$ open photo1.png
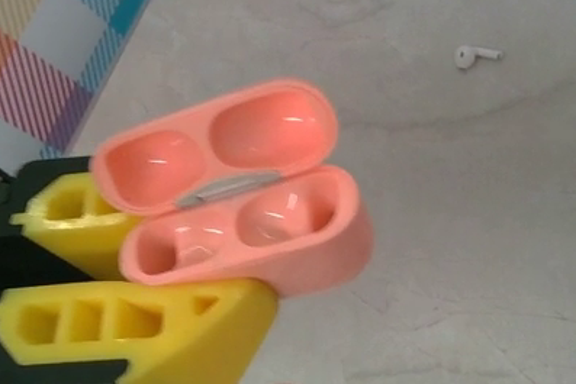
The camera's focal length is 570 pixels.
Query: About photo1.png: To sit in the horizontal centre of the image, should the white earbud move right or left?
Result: Left
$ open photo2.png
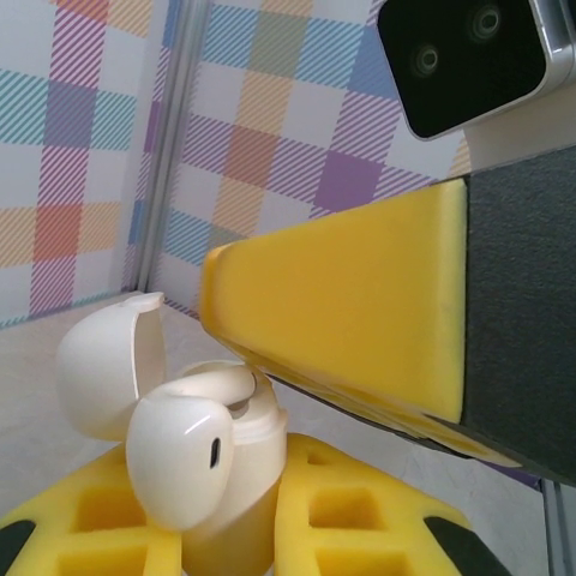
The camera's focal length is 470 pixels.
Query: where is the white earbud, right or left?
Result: Left
